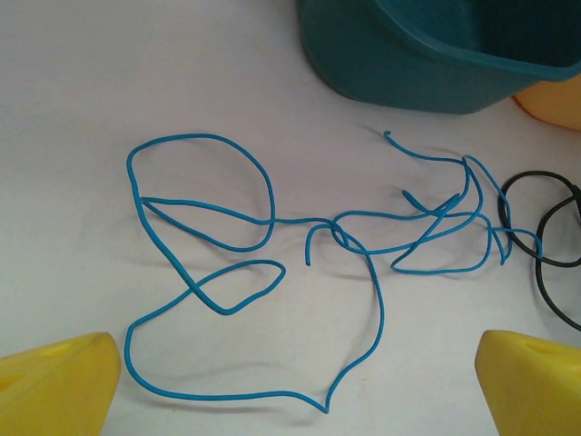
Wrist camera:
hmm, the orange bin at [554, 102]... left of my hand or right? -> right
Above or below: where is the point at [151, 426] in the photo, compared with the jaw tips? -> below
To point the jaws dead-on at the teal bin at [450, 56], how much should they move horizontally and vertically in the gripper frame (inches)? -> right by 2.5 and up by 2.7
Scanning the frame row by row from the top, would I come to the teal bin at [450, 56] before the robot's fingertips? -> yes
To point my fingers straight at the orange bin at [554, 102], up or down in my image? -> up
